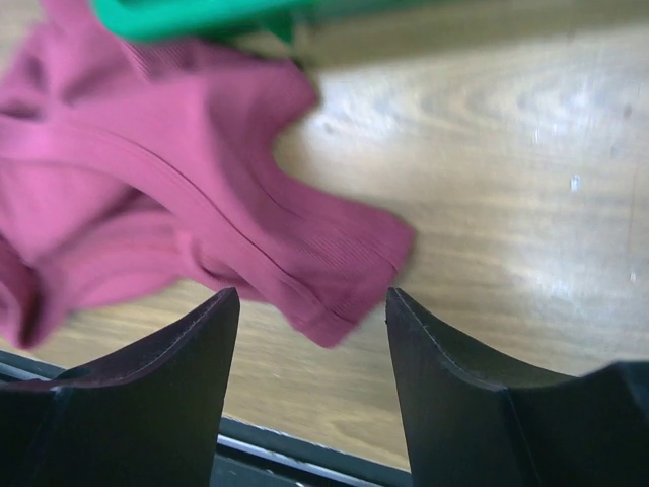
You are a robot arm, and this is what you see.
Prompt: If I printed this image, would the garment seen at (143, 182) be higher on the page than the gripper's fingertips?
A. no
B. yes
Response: B.

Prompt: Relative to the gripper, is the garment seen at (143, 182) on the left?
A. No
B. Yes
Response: B.

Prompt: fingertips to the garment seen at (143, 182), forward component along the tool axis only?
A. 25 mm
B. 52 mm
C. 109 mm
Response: B.

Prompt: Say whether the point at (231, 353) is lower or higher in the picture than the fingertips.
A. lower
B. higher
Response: A.

